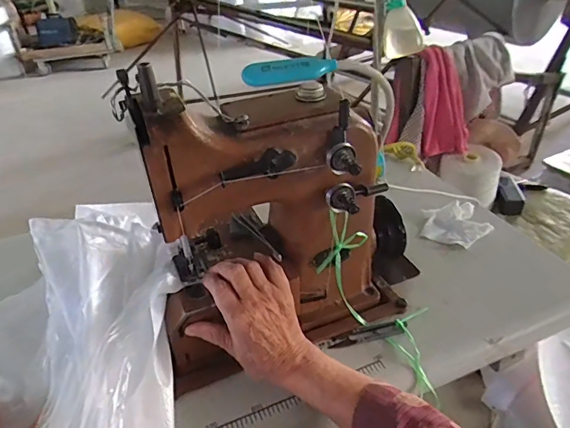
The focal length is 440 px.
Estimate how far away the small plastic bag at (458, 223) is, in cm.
71.6
